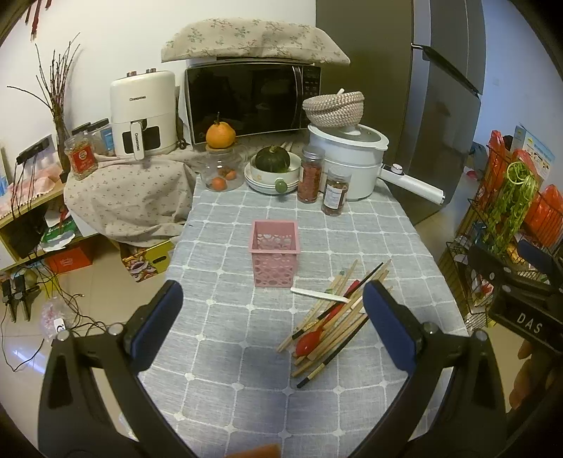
1. To bring the long handle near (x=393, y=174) to the pink perforated holder near (x=274, y=240), should the robot move it toward the left or the right side of the image?
left
2. Seen in the photo, is the green squash positioned left or right of the long handle?
left
3. Looking at the green squash, would the pink perforated holder near (x=274, y=240) have to come closer to the camera or go farther from it to end up there?
farther
4. Is the pink perforated holder near (x=274, y=240) too wide for the fingers, given they open to 4 centimetres?
yes
